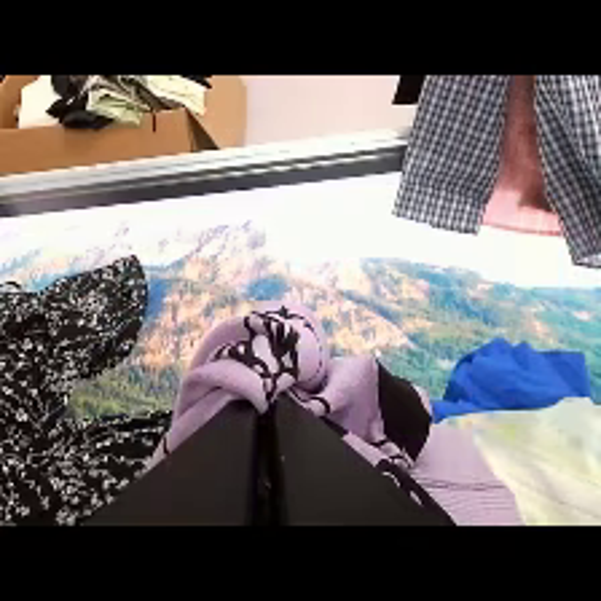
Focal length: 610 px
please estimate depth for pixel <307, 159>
106.0 cm.

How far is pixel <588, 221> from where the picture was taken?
85.9 cm.

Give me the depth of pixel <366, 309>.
86.1 cm.

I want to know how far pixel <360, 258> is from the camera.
93.3 cm.

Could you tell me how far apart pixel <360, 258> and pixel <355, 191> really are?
17.1 cm.

